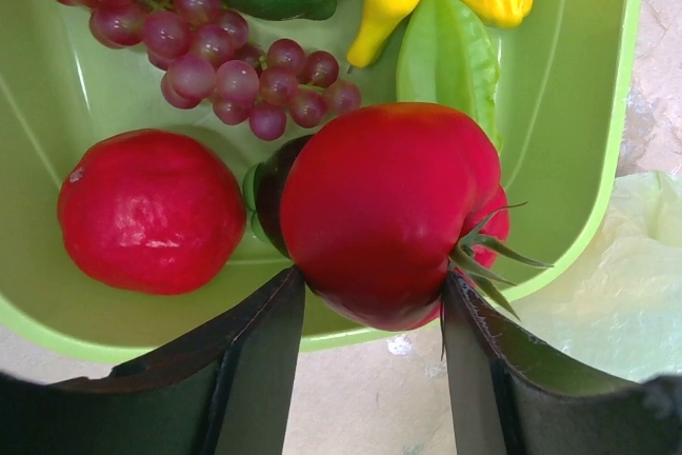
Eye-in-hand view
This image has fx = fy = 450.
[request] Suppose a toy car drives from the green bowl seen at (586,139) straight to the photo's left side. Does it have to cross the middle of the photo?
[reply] Yes
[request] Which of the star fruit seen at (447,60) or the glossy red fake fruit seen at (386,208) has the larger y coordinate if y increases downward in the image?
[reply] The glossy red fake fruit
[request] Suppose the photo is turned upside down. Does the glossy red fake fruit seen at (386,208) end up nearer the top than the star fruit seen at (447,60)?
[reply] Yes
